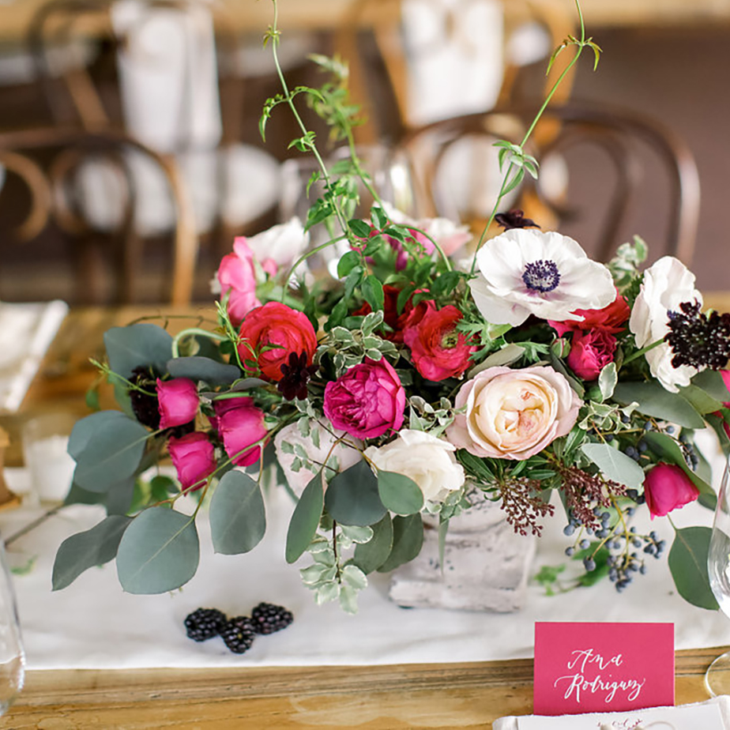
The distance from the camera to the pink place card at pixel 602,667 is 115.0 cm.
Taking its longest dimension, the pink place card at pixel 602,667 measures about 9.8 cm.
